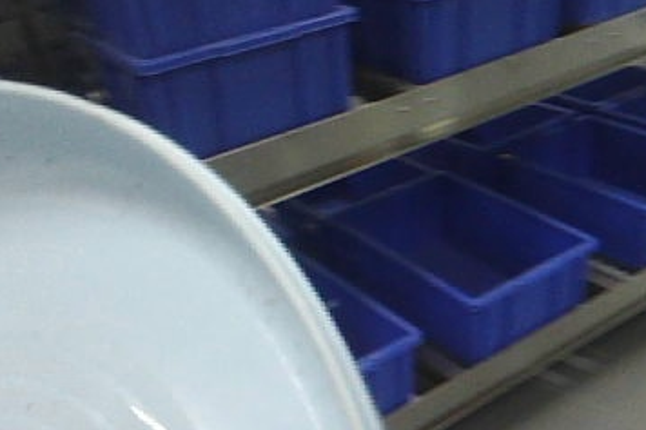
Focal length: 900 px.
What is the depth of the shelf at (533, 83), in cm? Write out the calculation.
Physical size ≈ 9.3 cm
Edges: (523, 53), (539, 100)
Size in the image = sqrt((539 - 523)^2 + (100 - 53)^2) = 50 px
Depth = focal length * physical size / size in the image = 900 * 9.3 / 50 = 167.4 cm
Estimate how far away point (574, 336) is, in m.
1.995
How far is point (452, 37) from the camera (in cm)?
156.9
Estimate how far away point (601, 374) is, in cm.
206.6
